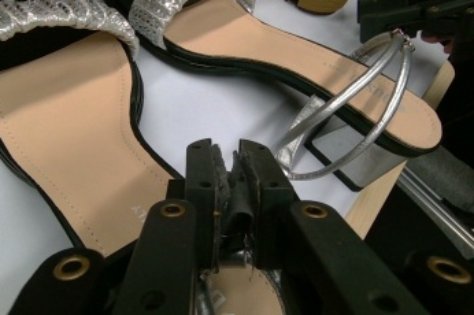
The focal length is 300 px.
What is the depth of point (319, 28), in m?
0.285
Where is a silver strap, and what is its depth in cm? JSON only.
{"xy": [13, 17], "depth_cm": 13.1}
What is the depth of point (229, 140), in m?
0.194
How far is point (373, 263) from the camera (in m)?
0.055
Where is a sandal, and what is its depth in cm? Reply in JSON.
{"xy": [50, 99], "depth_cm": 15.5}
